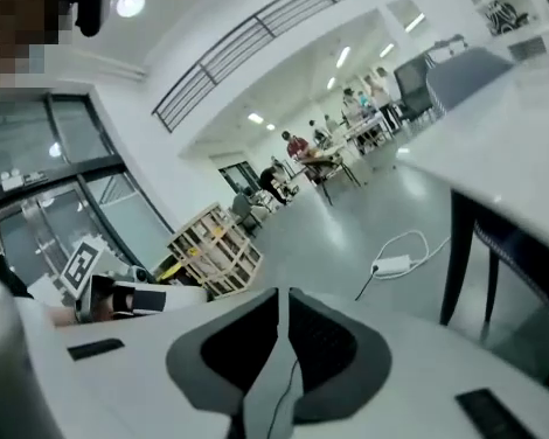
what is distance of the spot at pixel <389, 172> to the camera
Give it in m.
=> about 1.78 metres
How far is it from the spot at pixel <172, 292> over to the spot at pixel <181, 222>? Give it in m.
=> about 3.08 metres
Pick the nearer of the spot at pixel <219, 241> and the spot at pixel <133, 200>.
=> the spot at pixel <219, 241>
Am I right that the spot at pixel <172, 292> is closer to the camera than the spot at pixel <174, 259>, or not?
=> yes
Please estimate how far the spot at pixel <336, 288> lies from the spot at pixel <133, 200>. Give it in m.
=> about 3.23 metres
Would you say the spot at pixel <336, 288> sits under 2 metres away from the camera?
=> yes
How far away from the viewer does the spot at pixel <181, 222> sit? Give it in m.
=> about 2.87 metres
